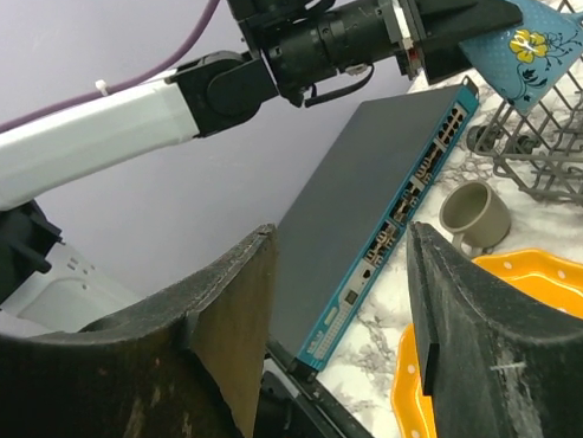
<question>From the camera's view, to sweep the blue mug at <522, 58> away from the gripper, do you sweep to the left?</question>
<answer>no</answer>
<question>Which side of the speckled grey mug at <478, 230> would you tap to send it toward the middle of the picture, right or left?</question>
<answer>right</answer>
<question>Which side edge of the image, right or left, would the blue mug at <522, 58> reach if pushed sideways along the longest route out?</question>
<answer>left</answer>
